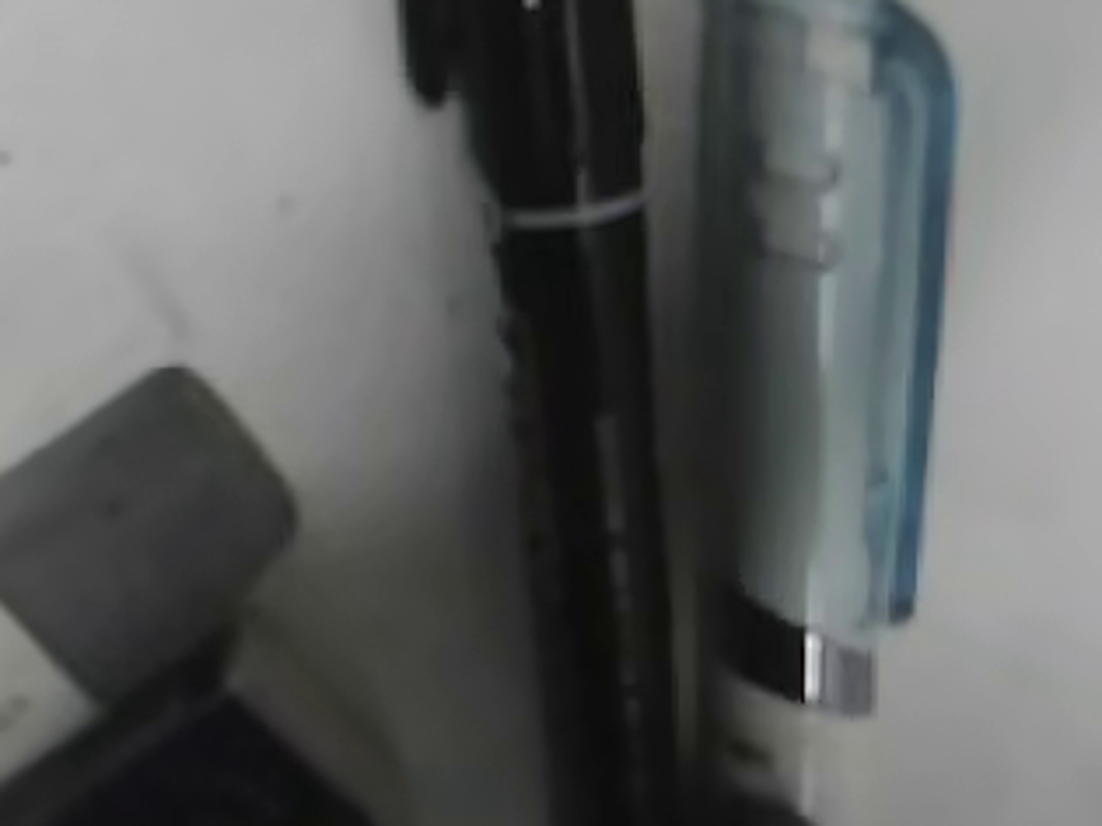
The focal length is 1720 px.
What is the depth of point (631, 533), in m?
0.113
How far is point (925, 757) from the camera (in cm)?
13.1
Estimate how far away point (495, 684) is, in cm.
12.5
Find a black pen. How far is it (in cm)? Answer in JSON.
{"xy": [575, 575], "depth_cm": 11.4}
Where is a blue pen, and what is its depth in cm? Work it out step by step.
Position in the image: (820, 365)
Endpoints: (697, 232), (946, 232)
Apparent size = 946 - 697 = 249 px
True size ≈ 1.6 cm
Distance from the camera = focal length × true size / apparent size = 1720 × 1.6 / 249 = 11.1 cm
